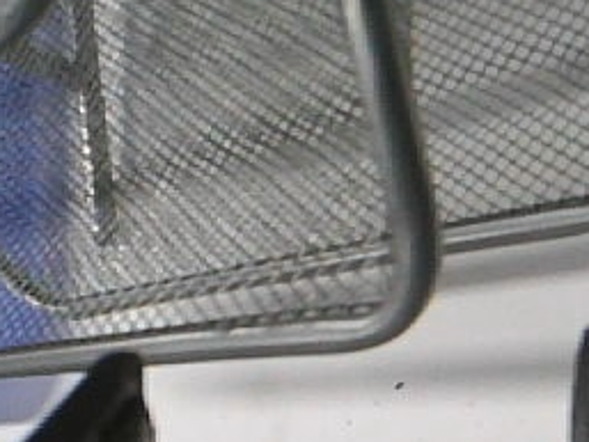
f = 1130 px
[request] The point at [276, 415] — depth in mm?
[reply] about 339 millimeters
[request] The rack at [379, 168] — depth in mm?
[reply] about 140 millimeters
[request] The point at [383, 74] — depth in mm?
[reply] about 134 millimeters
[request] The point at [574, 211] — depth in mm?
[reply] about 205 millimeters
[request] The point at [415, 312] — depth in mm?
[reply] about 149 millimeters
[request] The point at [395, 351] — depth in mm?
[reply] about 301 millimeters
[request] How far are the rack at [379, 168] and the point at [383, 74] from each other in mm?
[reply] about 12 millimeters
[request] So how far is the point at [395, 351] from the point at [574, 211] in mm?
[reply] about 106 millimeters
